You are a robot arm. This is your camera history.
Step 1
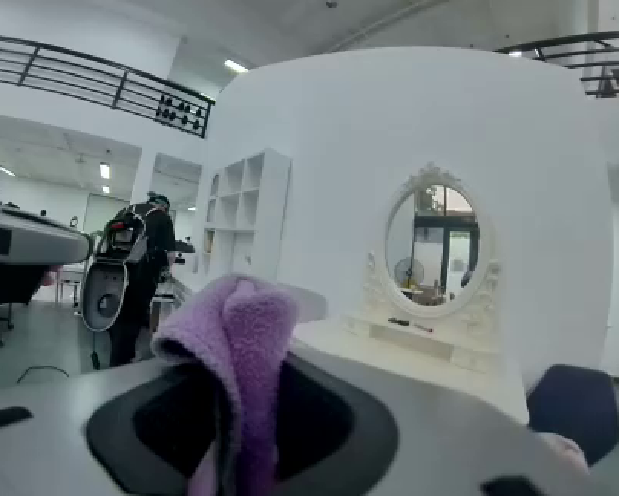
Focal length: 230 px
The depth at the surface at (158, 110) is 8.5ft.
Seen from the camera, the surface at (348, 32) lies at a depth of 11.9ft.
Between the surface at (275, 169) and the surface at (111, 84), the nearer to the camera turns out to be the surface at (275, 169).
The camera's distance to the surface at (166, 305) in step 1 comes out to 5.9ft.
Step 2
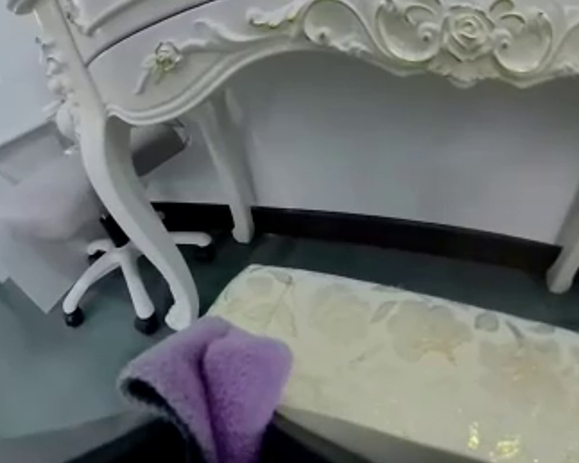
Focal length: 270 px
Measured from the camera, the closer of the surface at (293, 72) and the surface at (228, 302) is the surface at (228, 302).
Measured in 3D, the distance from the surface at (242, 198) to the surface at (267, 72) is 1.1ft.
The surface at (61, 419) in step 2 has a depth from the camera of 1.4ft.
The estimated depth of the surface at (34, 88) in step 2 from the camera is 2.0ft.
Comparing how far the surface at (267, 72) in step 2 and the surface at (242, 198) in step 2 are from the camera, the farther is the surface at (242, 198) in step 2.
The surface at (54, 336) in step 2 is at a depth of 2.0ft.
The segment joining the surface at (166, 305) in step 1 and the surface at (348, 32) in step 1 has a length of 18.3ft.
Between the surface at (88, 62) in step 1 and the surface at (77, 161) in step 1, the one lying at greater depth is the surface at (77, 161) in step 1.
